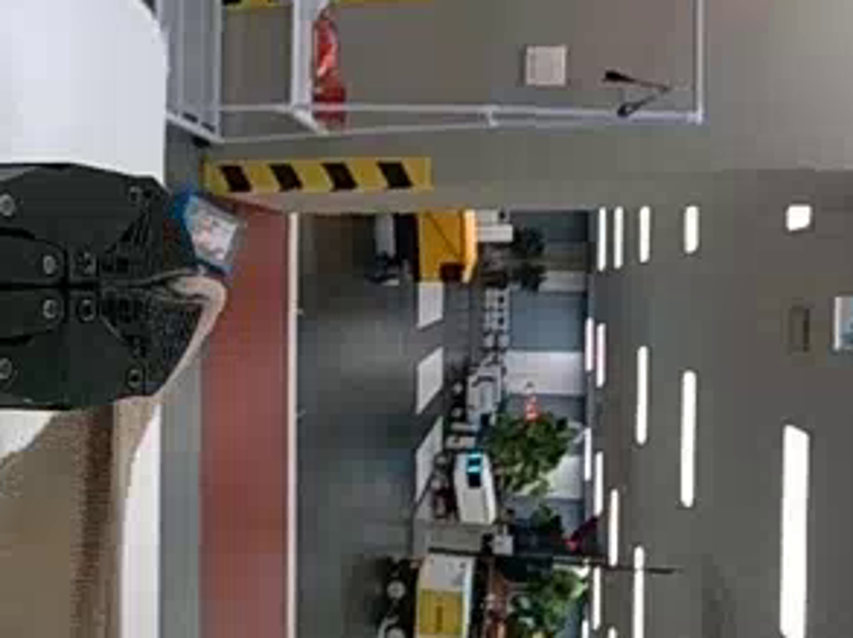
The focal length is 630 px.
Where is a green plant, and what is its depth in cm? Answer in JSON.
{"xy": [528, 441], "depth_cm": 915.9}
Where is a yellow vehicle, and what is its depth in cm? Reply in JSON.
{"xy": [426, 240], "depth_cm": 466.8}
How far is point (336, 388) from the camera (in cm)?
390.8
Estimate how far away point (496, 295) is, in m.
14.586
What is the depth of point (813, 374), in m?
3.488
